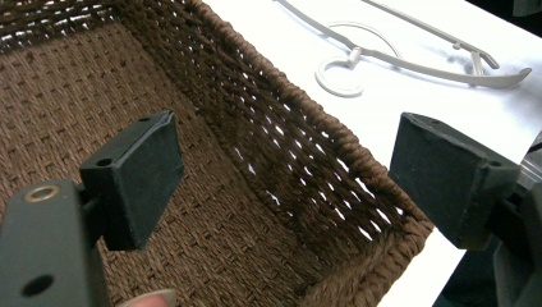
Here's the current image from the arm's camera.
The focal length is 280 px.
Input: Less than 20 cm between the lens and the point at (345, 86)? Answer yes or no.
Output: No.
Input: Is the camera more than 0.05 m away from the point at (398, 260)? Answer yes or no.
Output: Yes.
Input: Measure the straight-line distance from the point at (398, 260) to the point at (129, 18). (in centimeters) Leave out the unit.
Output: 34.3
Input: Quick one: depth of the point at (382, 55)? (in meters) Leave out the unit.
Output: 0.366
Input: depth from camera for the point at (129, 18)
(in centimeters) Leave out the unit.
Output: 30.4
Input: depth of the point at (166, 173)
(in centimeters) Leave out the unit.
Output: 9.2
